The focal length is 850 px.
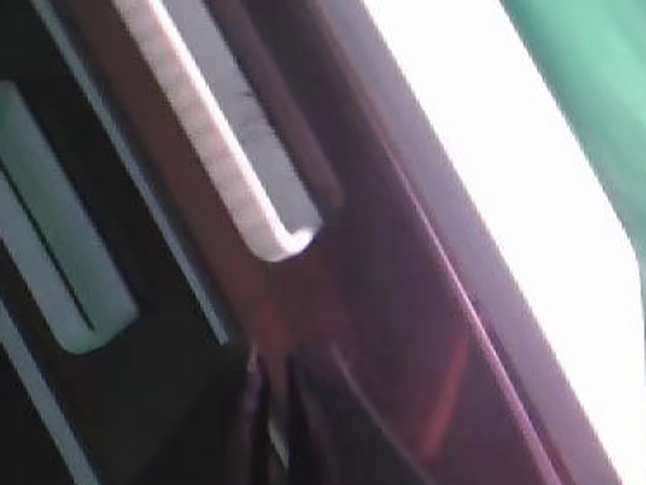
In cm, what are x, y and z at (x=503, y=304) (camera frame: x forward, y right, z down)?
(25.0, 5.1, 1.7)

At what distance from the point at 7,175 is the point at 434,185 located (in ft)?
0.499

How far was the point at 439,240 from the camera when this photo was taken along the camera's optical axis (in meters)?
0.252

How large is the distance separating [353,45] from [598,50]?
0.257 meters

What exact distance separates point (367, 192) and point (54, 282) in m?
0.119

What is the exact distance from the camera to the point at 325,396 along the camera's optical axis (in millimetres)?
102

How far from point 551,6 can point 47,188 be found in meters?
0.294

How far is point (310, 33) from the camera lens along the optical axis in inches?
9.75

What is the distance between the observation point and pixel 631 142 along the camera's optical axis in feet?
1.515

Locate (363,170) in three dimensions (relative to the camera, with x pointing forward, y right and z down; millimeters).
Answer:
(253, 12, -22)

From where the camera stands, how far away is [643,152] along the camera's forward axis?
0.461m

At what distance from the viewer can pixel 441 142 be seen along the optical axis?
0.797 ft

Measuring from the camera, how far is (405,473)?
8.7 cm

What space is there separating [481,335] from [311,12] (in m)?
0.107

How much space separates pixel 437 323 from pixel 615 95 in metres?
0.257

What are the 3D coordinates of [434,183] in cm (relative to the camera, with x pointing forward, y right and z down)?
(24.7, 3.2, -1.7)

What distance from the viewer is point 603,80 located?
0.458 m

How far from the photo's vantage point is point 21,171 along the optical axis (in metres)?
0.295
